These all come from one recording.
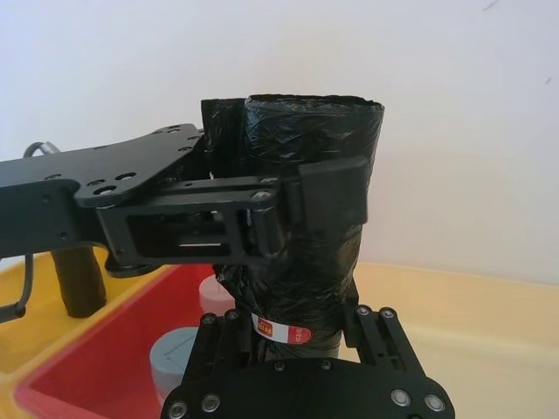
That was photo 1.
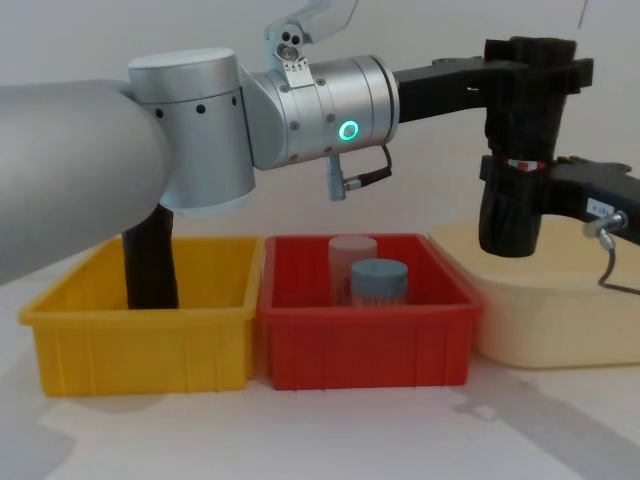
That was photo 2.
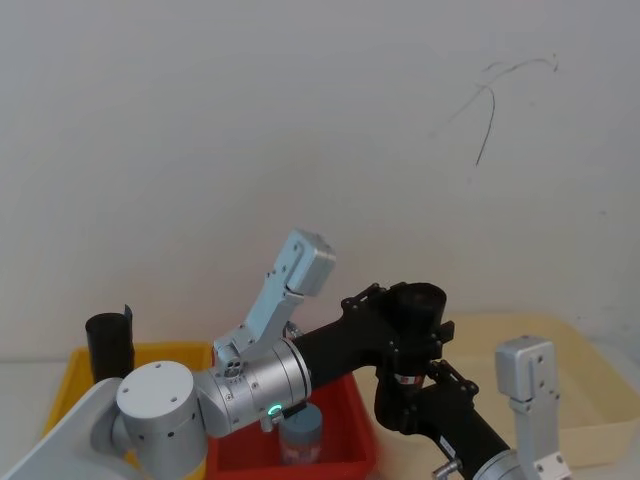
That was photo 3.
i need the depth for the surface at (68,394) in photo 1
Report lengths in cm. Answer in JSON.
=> {"value_cm": 27.0}
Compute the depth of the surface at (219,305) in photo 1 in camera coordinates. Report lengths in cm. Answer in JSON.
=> {"value_cm": 29.8}
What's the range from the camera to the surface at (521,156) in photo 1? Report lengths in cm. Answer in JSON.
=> {"value_cm": 31.5}
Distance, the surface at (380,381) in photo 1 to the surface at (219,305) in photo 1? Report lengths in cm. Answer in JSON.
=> {"value_cm": 21.3}
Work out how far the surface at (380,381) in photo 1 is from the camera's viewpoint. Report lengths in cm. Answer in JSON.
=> {"value_cm": 10.4}
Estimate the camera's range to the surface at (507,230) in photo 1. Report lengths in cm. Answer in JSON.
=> {"value_cm": 34.1}
